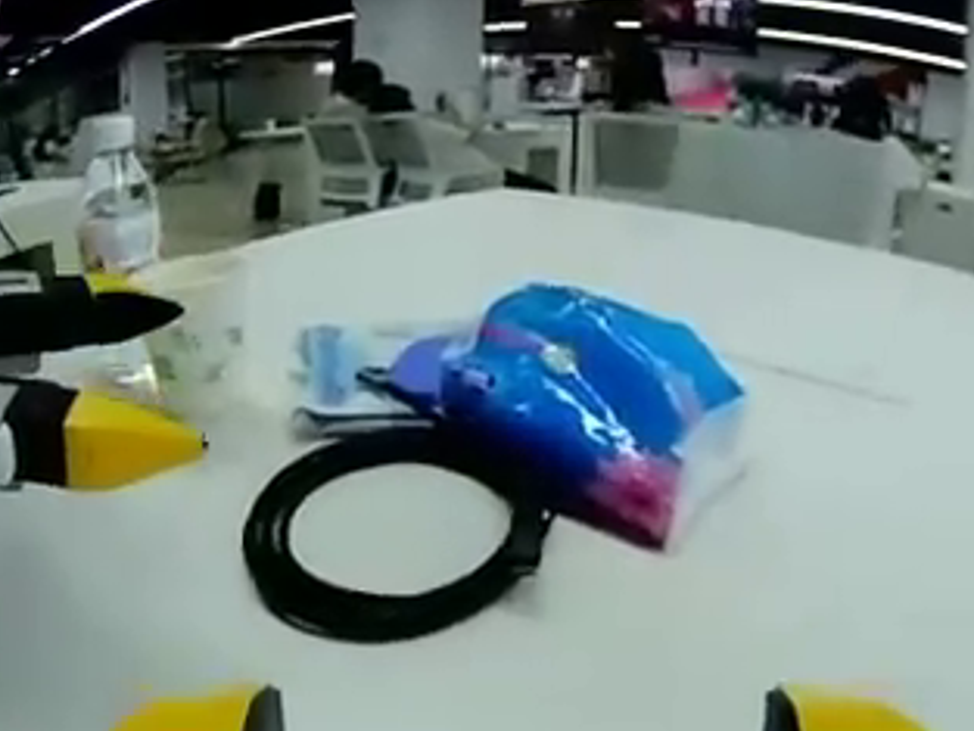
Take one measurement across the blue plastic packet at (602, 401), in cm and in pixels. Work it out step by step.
Physical size ≈ 9.2 cm
Edges: (539, 481), (667, 321)
Size in pixels = √((667 − 539)² + (481 − 321)²) = 205 px
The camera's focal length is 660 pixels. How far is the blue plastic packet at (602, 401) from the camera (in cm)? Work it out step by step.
Distance = focal length × physical size ÷ size in pixels = 660 × 9.2 ÷ 205 = 29.6 cm
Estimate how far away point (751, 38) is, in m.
2.813
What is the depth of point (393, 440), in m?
0.322
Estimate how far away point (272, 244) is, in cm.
76.6
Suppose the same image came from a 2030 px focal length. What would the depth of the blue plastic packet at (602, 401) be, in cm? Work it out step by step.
Distance = focal length × physical size ÷ size in pixels = 2030 × 9.2 ÷ 205 = 91.1 cm
